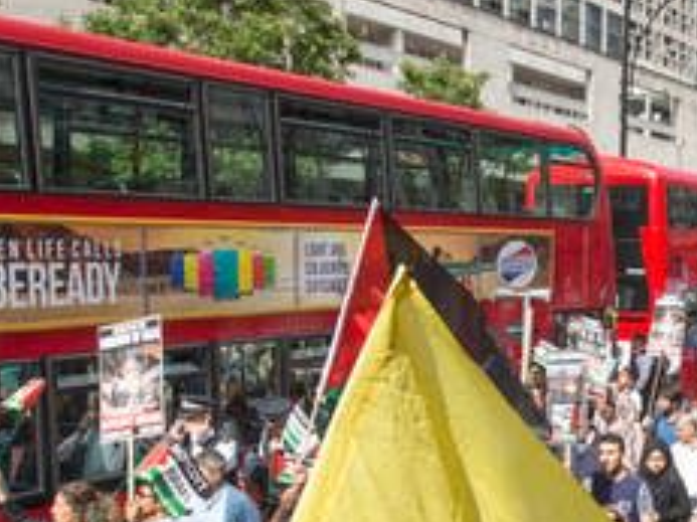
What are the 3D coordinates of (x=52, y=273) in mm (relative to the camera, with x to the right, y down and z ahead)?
(-2014, 91, 9900)

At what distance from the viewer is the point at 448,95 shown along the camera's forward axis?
1139 inches

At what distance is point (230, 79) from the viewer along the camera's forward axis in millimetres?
11441

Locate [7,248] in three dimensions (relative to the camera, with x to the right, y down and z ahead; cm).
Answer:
(-222, -7, 950)

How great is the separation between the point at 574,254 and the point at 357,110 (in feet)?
18.5

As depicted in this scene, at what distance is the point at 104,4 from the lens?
28.0 meters

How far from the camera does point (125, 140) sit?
1053cm

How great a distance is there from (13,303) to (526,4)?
40.3m

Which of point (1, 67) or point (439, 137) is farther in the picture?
point (439, 137)

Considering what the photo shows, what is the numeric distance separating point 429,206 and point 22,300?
18.8ft

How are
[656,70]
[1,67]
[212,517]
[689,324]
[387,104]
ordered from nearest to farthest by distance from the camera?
[212,517] → [1,67] → [387,104] → [689,324] → [656,70]

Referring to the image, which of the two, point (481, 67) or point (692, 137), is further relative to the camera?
point (692, 137)

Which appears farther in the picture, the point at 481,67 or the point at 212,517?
the point at 481,67

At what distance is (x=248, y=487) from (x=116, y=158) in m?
2.54

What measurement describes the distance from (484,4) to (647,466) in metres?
36.4

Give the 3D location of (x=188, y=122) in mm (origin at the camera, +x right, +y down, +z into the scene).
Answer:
(-1208, -1037, 11095)

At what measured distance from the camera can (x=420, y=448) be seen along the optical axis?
10.3 ft

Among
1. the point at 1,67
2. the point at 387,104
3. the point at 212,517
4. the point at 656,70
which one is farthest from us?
the point at 656,70

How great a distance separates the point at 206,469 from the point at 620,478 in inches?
123

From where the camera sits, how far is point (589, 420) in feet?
44.5

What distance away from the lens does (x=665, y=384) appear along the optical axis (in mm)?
16744

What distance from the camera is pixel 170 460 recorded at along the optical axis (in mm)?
8034

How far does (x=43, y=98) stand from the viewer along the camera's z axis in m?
9.82
